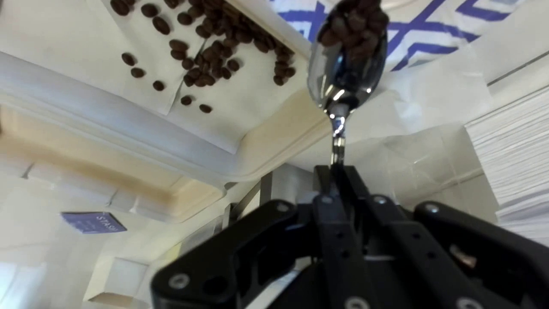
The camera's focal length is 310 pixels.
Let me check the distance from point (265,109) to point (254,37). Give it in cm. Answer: ~7.2 cm.
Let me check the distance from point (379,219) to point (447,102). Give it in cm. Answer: ~19.4 cm.
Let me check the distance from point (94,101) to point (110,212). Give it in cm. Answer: ~24.9 cm.
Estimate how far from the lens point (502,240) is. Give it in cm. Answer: ~10.1 cm.
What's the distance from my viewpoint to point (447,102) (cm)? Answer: ~26.1 cm.
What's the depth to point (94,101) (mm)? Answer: ~253 mm.
